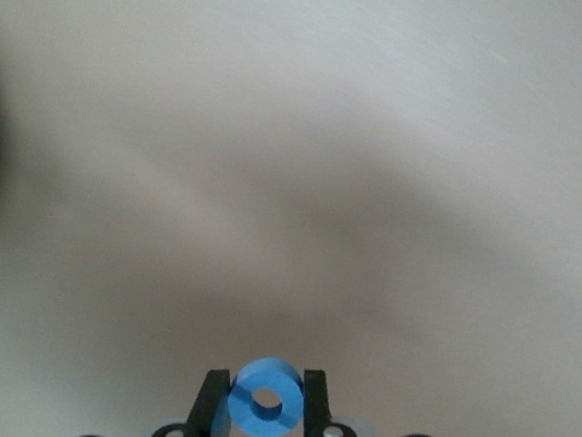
**Question:** I want to know how far the point at (578, 0) is from the camera. Give it in centimeters.
**Answer:** 20 centimetres

**Question:** How far away from the viewer does the point at (334, 327) sit (centimeters)?
**Answer:** 26 centimetres

**Question:** Find the distance between the point at (166, 39) and the camera. Give it in centimeters.
**Answer:** 23 centimetres

**Question:** the camera and the point at (518, 38) more than 30 centimetres apart?
**Answer:** No

**Question:** What's the camera's distance to the point at (117, 348) (centimeters)?
**Answer:** 28 centimetres

**Question:** What depth does the camera see the point at (309, 82) at (centimeters)?
**Answer:** 23 centimetres

